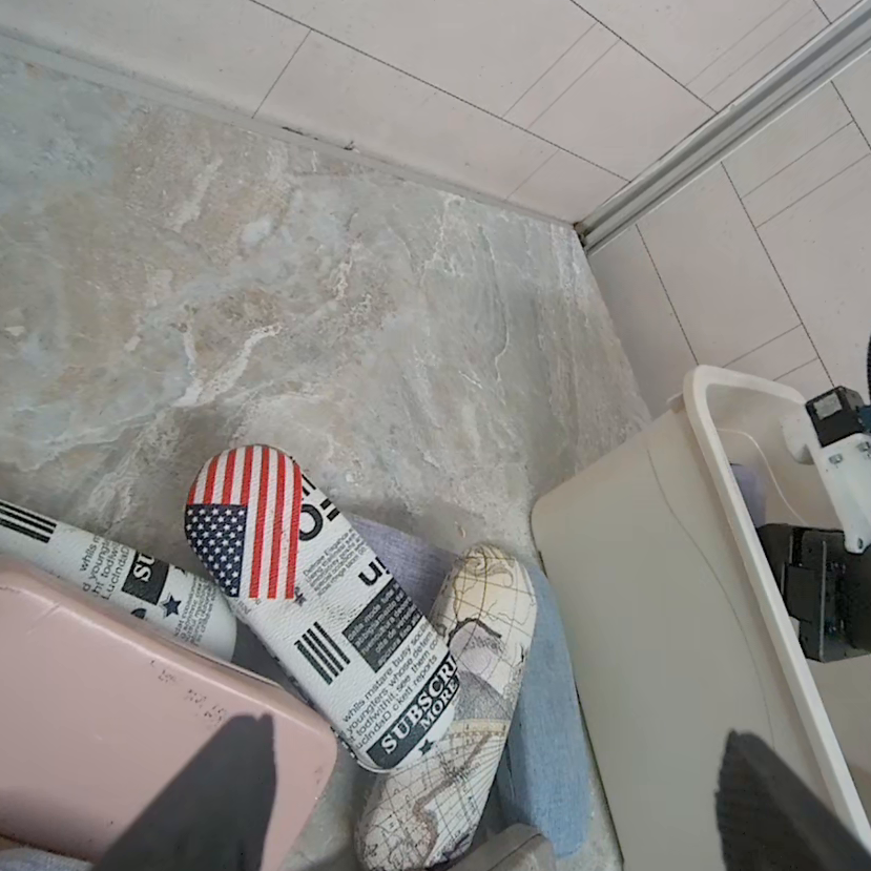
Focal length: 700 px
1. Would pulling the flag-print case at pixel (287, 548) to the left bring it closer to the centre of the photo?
No
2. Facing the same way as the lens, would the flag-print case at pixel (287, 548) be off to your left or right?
Left
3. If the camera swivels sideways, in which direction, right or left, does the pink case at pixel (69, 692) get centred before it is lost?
Left
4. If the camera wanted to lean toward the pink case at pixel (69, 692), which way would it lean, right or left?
Left
